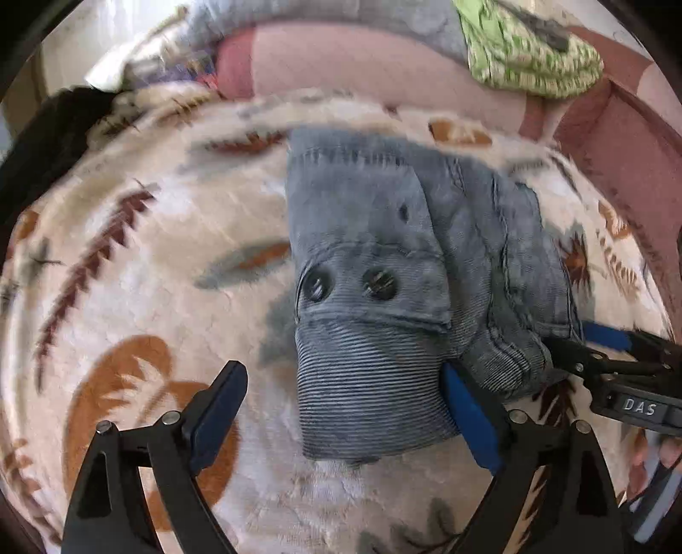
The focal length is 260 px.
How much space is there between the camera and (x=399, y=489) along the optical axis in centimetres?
9.8

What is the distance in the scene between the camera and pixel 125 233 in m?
0.166

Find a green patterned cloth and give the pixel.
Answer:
[529, 56]

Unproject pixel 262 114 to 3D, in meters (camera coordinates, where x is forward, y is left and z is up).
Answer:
(0.308, 0.113, 0.263)

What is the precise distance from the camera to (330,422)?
3.33 inches

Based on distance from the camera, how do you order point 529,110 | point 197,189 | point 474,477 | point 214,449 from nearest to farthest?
point 214,449 → point 474,477 → point 197,189 → point 529,110

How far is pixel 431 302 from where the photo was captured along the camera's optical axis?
103 mm

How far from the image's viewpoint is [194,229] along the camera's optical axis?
174 millimetres

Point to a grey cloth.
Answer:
(341, 16)

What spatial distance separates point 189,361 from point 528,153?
1.976 feet

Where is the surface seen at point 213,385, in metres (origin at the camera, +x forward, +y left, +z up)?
(0.086, 0.047, -0.035)

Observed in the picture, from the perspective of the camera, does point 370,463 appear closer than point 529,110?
Yes

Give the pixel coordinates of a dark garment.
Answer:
(56,141)

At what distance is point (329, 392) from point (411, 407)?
3.1 cm

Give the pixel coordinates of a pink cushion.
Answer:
(362,59)

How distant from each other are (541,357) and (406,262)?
0.300 feet

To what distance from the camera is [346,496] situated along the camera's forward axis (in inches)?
3.73

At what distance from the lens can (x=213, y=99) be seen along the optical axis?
1.209ft

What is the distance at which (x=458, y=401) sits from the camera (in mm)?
84

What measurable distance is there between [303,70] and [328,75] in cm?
5.0

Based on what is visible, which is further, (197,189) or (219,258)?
(197,189)
